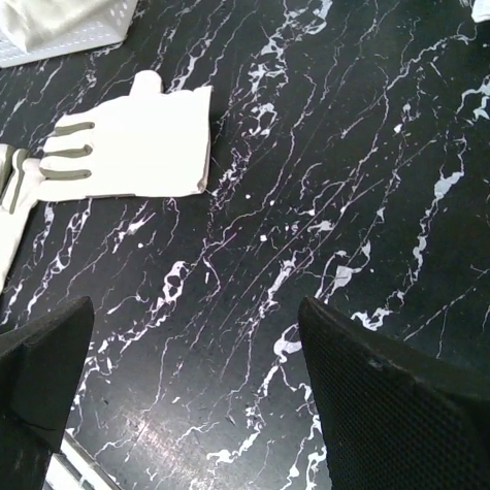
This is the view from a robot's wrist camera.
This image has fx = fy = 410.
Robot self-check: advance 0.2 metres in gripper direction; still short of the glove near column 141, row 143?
Yep
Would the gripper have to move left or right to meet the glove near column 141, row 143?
Hmm, left.
